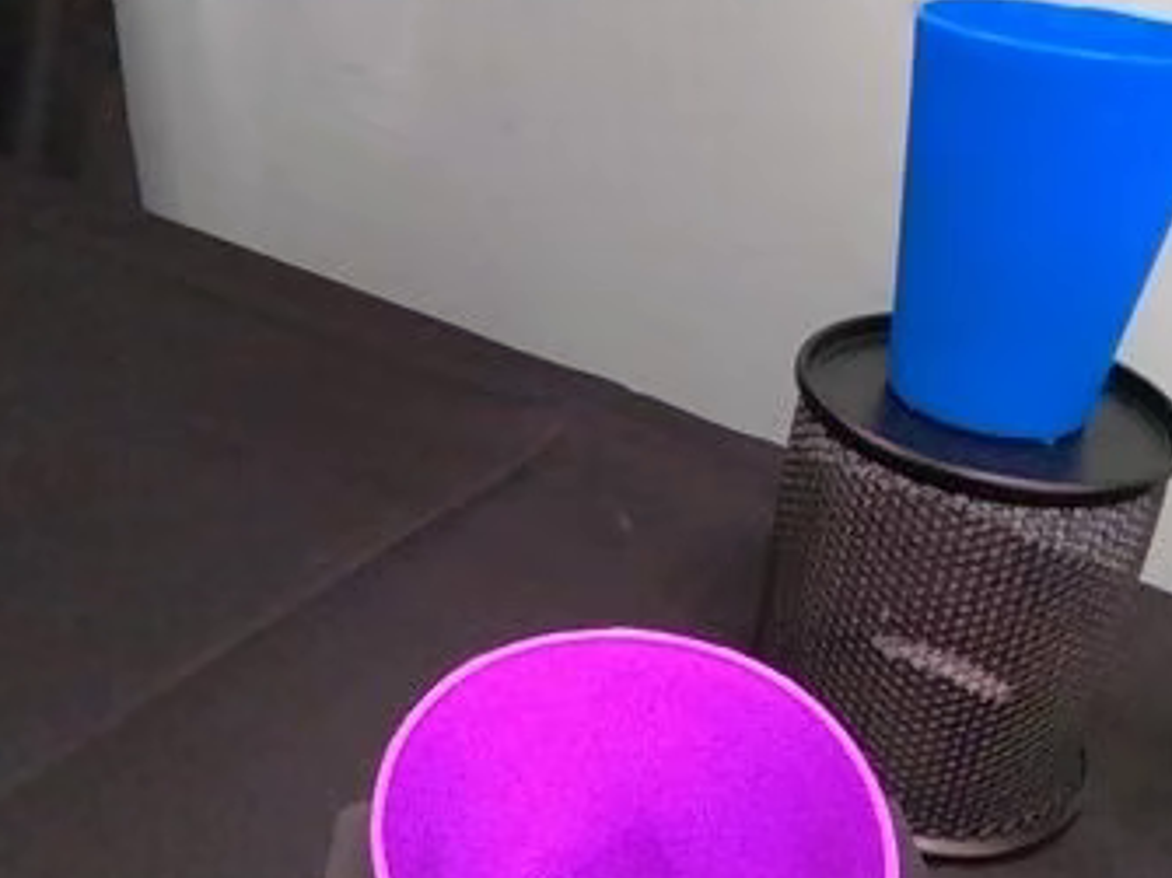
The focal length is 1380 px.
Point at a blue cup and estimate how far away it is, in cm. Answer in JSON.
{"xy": [1061, 117], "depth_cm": 25.3}
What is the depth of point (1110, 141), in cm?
25.3
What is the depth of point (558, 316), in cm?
89.8
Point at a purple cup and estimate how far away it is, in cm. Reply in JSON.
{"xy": [634, 841], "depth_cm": 16.8}
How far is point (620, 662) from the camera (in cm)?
16.0
